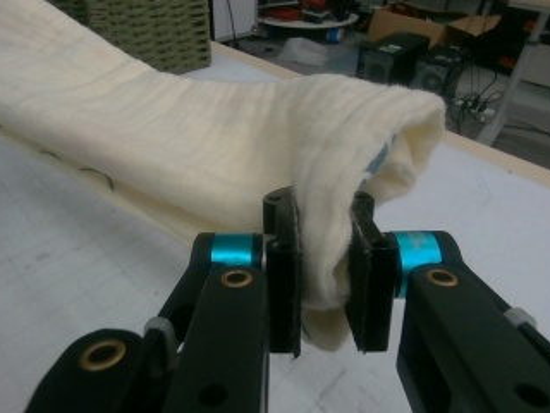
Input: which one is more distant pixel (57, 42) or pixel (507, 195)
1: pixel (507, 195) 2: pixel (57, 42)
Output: 1
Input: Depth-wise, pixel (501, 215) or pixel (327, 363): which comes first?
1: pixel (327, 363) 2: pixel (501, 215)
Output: 1
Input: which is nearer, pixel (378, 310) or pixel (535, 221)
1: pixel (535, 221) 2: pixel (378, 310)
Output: 2
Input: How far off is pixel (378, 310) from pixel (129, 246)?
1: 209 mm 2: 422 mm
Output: 1
